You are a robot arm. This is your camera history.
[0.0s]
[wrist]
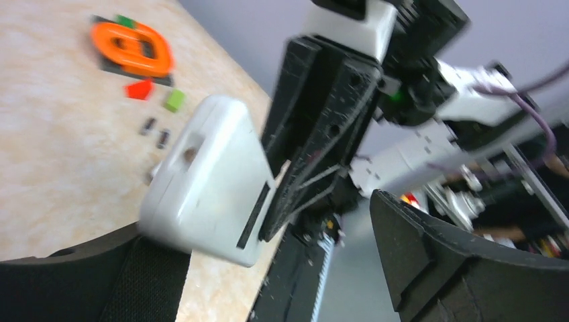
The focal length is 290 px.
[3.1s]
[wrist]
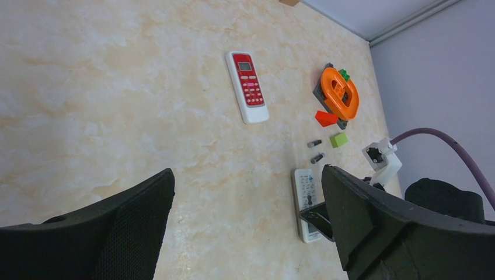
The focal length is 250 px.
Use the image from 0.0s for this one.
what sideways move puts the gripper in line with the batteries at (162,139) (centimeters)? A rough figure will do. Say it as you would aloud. Twenty-two centimetres to the left.
